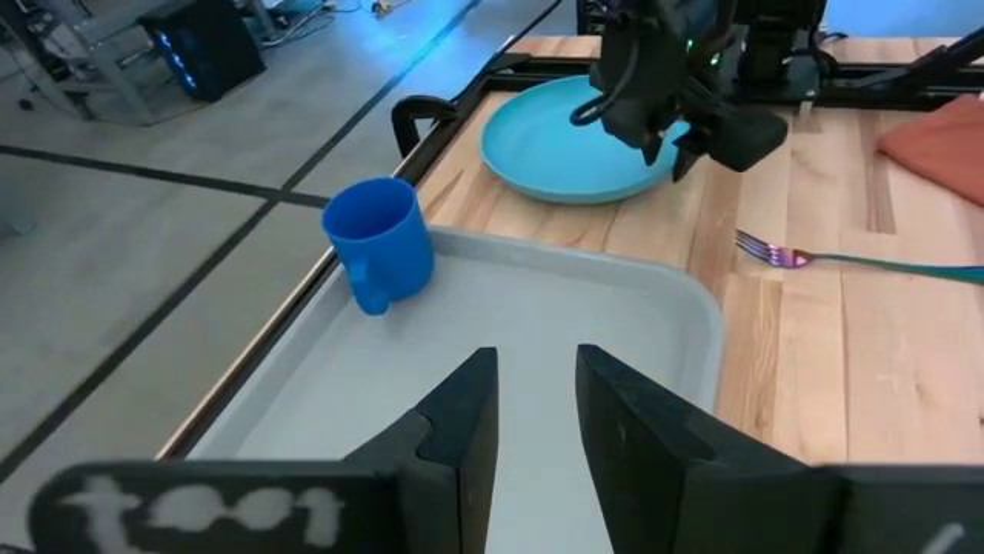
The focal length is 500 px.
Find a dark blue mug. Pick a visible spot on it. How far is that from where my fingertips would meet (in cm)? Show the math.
Where the fingertips would meet: pixel (541, 369), depth ≈ 11.0 cm
Dark blue mug: pixel (380, 270), depth ≈ 44.9 cm
Ahead = object depth − fingertip depth = 44.9 − 11.0 = 33.9 cm
Right of the fingertips ≈ -11.4 cm
Down from the fingertips ≈ -3.0 cm
Straight-line distance = √(ahead² + right² + down²) = √(33.9² + (-11.4)² + (-3.0)²) = 35.9 cm
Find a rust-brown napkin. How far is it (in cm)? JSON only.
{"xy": [934, 145], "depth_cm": 51.7}
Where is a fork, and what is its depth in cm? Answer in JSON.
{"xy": [787, 259], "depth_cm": 45.4}
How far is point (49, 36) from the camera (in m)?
3.371
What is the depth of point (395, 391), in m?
0.426
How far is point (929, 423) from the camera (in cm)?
33.7
